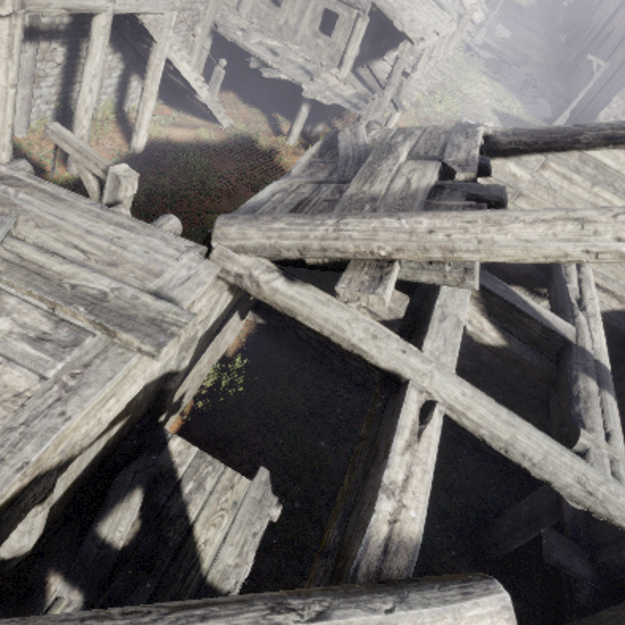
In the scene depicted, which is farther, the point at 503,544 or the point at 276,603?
the point at 503,544

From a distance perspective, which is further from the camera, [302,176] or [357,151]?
[357,151]

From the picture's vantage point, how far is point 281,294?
5.03 m

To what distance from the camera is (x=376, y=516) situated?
3828 millimetres

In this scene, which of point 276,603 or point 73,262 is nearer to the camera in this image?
point 276,603

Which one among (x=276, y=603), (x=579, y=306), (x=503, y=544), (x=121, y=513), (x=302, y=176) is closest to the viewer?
(x=276, y=603)

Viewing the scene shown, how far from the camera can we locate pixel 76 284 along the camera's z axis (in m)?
3.98

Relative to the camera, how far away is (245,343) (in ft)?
38.9

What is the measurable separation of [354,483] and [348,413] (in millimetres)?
7285

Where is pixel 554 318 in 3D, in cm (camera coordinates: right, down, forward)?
(319, 5, 694)

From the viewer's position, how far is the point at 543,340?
686 cm

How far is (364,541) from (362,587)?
0.50 metres

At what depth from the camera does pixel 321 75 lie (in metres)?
17.7

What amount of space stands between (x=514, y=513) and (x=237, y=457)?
17.4ft

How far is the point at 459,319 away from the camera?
5.90 meters

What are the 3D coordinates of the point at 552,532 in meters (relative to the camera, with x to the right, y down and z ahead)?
(3.45, 3.14, 7.83)

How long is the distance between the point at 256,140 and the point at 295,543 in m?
13.8

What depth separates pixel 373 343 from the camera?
5052 millimetres

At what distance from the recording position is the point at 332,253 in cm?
467

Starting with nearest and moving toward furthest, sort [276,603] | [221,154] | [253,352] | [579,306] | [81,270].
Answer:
[276,603], [81,270], [579,306], [253,352], [221,154]

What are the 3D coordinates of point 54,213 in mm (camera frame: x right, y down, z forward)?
(-2527, -974, 4771)

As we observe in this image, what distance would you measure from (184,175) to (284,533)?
10.5m

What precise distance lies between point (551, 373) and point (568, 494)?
2.22 meters
